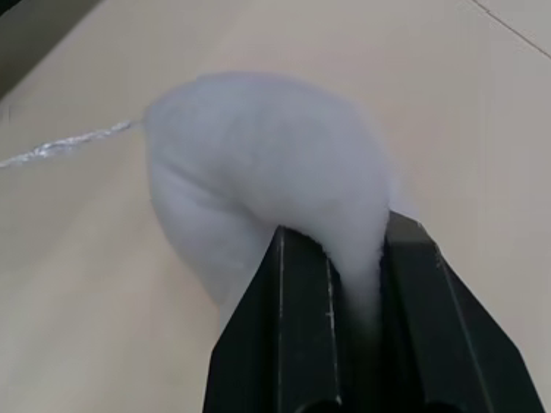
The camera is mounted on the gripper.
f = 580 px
Along the viewing direction, how far away is the surface at (180,207)? Give it in m.
0.106
Along the viewing direction, how far away is the surface at (220,175)? Give it in m.
0.094
Along the viewing direction, how far away is the surface at (370,361)? Give it in m.
0.069
Along the viewing direction, how far away is the surface at (397,322)? Give it in m.
0.066
Along the viewing direction, how far away is the surface at (494,355)? Give it in m.
0.063
Along the viewing direction, how far away is the surface at (242,201)? Give it in m.
0.092
What distance separates the surface at (515,349) from the camera? Give it in m.
0.065
How far from the surface at (180,207) is the surface at (220,175)? Give it in m.
0.015
